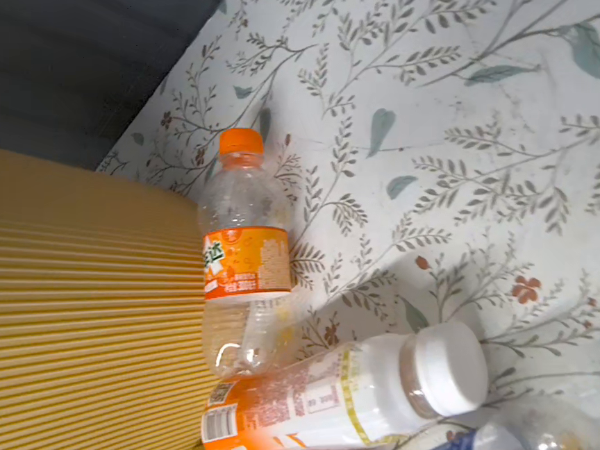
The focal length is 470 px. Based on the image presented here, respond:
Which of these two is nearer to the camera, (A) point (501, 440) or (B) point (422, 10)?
(A) point (501, 440)

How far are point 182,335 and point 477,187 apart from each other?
22.5 cm

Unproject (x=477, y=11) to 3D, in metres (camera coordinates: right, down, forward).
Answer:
(0.102, -0.115, 0.255)

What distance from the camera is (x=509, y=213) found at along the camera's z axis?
0.231 m

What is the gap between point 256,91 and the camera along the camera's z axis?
401 millimetres

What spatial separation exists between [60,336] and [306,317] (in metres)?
0.145

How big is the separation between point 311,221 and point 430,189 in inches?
4.01

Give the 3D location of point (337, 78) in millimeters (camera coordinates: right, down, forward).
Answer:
(29, -97, 333)

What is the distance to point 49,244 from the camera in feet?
0.977

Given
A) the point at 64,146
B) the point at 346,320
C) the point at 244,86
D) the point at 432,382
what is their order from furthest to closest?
the point at 64,146 > the point at 244,86 > the point at 346,320 > the point at 432,382

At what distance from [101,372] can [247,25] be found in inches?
10.92

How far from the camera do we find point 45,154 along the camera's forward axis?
2.024 feet

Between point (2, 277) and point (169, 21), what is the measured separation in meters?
0.311

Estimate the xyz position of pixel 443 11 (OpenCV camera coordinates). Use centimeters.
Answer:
(8.7, -12.1, 27.2)

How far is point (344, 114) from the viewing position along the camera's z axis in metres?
0.326

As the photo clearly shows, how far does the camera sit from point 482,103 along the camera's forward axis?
24.8 cm

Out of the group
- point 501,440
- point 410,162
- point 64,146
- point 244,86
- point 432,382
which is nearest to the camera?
point 501,440

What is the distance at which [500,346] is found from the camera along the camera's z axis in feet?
0.754

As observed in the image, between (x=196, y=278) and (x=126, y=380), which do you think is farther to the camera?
(x=196, y=278)

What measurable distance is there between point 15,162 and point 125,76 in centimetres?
22.8

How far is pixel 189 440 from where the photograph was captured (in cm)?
39.4

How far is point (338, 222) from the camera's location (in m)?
0.323

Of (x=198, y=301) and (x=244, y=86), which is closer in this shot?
(x=198, y=301)
